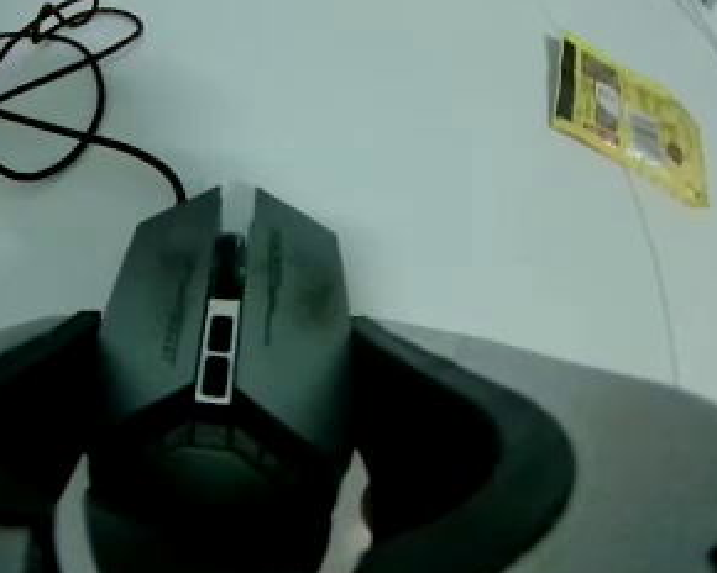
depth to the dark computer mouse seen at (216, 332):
4 in
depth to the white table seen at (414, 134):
6 in
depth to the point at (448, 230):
6 in
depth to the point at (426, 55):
7 in
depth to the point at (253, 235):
4 in
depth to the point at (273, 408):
3 in
